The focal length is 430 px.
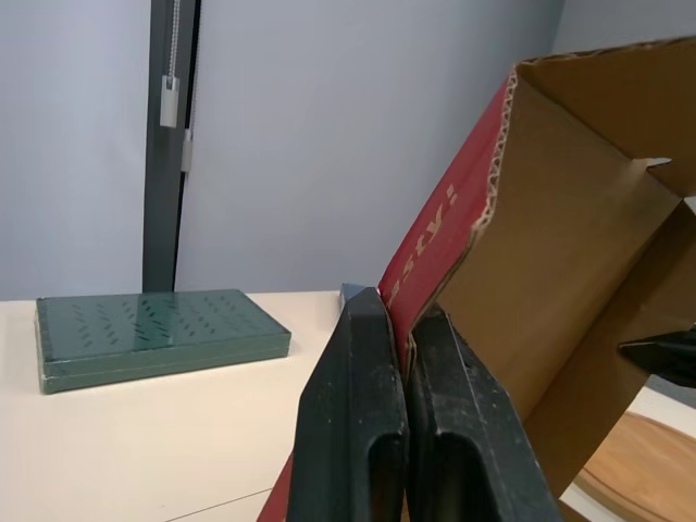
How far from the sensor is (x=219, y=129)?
80.6 centimetres

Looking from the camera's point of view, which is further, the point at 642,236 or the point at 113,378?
the point at 113,378

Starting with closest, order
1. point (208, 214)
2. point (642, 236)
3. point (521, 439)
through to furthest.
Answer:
point (521, 439) → point (642, 236) → point (208, 214)

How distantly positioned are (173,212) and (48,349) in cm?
44.7

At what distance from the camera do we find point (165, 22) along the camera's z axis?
2.252 ft

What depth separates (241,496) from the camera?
288mm

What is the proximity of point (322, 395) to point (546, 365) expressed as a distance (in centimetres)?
21.7

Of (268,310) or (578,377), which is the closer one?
(578,377)

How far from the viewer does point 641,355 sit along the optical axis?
231mm

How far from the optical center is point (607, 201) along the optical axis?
187 mm

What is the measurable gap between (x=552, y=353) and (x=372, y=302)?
0.197 meters

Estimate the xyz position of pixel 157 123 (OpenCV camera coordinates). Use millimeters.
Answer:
(-327, -234, 731)

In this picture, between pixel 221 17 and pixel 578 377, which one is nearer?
pixel 578 377

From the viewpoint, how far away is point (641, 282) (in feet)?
0.766

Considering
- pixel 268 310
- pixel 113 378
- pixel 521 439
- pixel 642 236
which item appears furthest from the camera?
pixel 268 310

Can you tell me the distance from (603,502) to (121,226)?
0.772 m

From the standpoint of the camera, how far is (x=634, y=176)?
0.188 m

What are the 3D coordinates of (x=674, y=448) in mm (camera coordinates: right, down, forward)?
(327, 189, 425)

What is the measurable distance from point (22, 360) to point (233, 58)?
603mm

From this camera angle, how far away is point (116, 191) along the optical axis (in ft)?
2.398

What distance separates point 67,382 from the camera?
36.6cm

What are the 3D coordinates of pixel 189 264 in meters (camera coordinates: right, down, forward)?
(-0.321, 0.009, 0.866)

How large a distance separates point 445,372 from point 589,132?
0.132 meters
